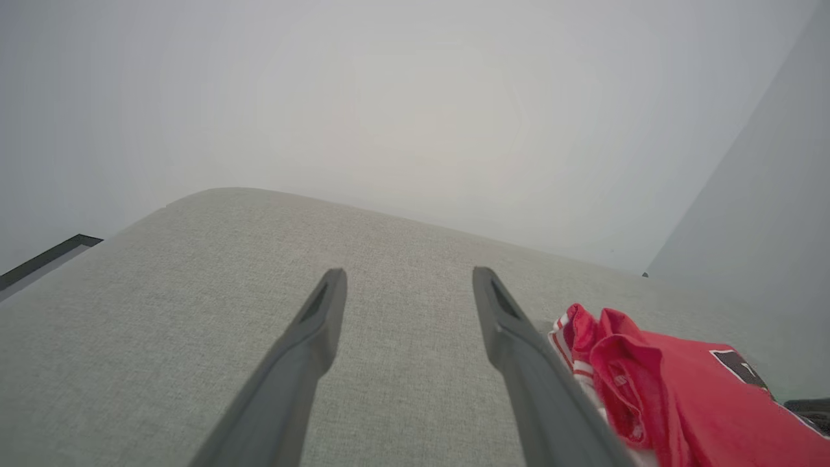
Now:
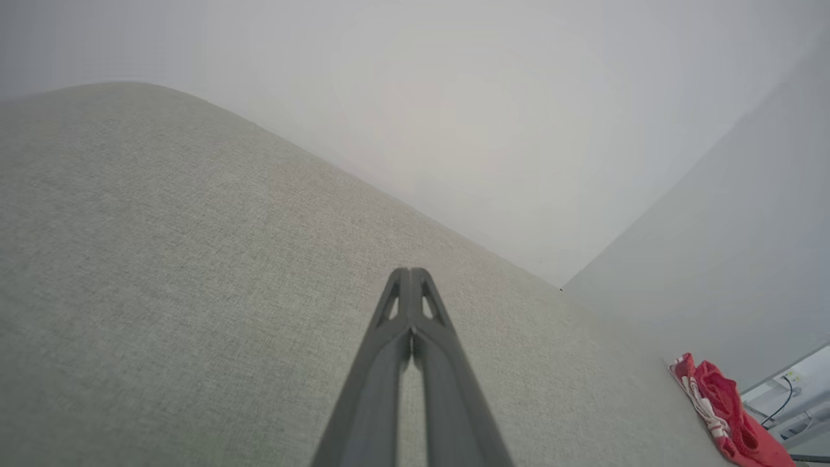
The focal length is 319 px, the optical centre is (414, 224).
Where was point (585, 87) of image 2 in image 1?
[607, 64]
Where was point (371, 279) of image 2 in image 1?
[440, 317]
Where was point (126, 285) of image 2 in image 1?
[237, 371]
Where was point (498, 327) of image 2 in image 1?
hidden
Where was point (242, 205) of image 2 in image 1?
[313, 275]
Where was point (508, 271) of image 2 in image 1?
[579, 272]
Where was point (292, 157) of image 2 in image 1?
[344, 218]
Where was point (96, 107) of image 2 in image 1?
[181, 223]
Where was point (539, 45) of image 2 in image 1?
[545, 40]
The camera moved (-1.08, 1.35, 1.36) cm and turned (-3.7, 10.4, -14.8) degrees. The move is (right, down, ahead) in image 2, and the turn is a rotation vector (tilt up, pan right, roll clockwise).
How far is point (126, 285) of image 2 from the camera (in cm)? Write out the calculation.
In image 1: (237, 371)
Lens distortion: too large to triangulate
Depth ≈ 18.0 cm
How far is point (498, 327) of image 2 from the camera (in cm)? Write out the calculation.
In image 1: hidden, so can't triangulate
Depth ≈ 30.7 cm
